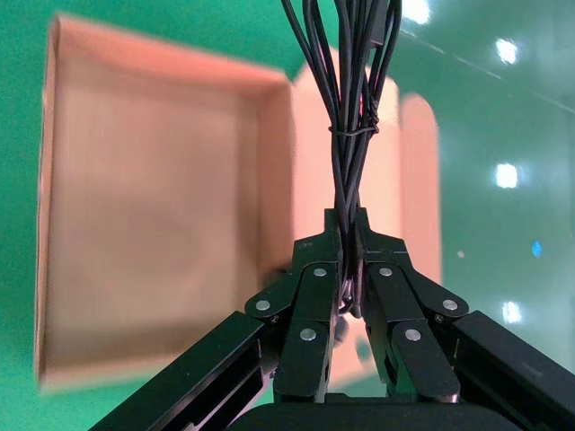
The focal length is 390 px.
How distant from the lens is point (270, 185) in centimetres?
33.8

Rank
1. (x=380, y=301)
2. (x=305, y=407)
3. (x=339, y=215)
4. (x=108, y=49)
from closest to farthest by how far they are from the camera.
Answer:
1. (x=305, y=407)
2. (x=380, y=301)
3. (x=339, y=215)
4. (x=108, y=49)

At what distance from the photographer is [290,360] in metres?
0.082

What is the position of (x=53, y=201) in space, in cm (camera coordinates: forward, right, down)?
(28.4, -16.0, -0.9)

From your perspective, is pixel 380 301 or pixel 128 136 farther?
pixel 128 136

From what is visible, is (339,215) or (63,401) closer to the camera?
(339,215)

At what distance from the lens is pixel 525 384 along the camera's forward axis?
2.93 inches

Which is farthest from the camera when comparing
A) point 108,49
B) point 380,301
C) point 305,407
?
point 108,49

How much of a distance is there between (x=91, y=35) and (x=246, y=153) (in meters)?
0.139

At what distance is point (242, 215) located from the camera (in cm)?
34.3

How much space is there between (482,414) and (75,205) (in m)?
0.293

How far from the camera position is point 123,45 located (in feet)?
0.873

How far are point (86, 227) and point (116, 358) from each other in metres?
0.097

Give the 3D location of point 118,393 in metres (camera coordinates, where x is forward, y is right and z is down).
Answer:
(0.304, -0.126, 0.134)

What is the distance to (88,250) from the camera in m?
0.290

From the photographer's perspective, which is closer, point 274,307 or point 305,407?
point 305,407

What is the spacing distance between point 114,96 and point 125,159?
4.6 centimetres

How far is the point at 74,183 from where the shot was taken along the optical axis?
28.9 cm

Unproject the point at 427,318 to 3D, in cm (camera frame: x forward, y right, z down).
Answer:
(9.8, 3.6, 2.7)

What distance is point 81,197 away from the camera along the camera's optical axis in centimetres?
29.1

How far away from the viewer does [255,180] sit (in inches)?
13.78

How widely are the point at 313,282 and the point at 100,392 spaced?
0.865 ft
